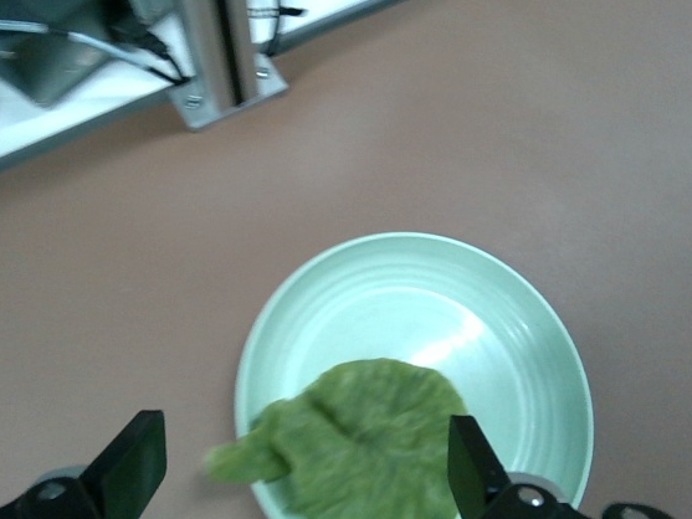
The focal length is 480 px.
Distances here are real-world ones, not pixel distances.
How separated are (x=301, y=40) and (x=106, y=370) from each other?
0.29m

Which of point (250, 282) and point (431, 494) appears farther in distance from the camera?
point (250, 282)

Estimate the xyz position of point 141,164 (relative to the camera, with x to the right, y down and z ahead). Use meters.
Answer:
(-0.147, -0.068, 0.342)

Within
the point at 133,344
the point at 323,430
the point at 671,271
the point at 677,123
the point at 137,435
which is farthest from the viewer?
the point at 677,123

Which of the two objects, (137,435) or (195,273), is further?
(195,273)

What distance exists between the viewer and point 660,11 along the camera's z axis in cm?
44.1

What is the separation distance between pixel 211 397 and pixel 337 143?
0.20m

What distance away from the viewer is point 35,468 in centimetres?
26.2

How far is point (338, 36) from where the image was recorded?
40.2cm

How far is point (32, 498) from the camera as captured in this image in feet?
0.33

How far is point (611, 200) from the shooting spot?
14.07 inches

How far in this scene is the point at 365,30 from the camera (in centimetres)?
40.7

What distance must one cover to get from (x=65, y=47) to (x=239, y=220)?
0.606ft

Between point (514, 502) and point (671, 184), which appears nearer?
point (514, 502)

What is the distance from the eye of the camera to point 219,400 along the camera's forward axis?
0.932 feet

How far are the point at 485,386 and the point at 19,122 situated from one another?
0.38 meters

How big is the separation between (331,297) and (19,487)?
20.2 centimetres

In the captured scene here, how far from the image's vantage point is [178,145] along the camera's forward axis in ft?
1.15

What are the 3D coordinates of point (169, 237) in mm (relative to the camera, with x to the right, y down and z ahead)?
(-119, -15, 321)

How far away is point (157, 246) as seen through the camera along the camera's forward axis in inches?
12.53

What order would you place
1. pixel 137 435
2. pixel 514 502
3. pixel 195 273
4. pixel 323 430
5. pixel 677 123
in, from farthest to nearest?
pixel 677 123 > pixel 195 273 > pixel 323 430 > pixel 137 435 > pixel 514 502

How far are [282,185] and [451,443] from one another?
0.24m

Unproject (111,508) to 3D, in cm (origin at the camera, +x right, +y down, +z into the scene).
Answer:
(-5.6, 5.9, 11.3)
